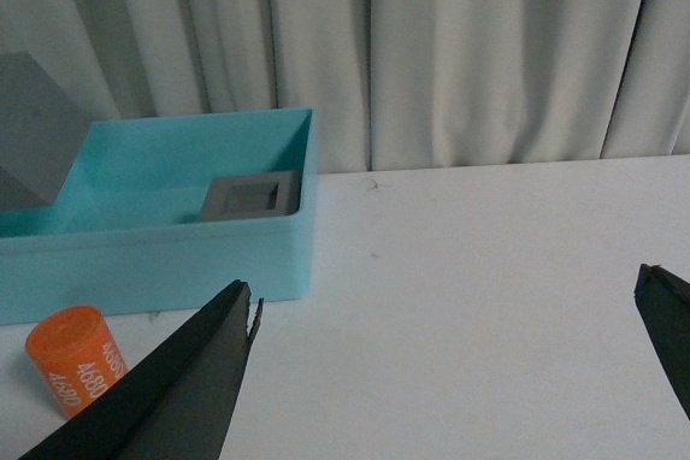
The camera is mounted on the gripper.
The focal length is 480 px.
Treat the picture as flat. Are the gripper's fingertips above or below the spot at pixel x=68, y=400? above
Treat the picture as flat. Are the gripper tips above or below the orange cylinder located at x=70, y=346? above
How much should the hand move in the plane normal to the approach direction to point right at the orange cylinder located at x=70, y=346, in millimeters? 223 mm to the left and 192 mm down
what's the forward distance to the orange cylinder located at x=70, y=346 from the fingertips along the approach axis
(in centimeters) approx. 14.5 cm
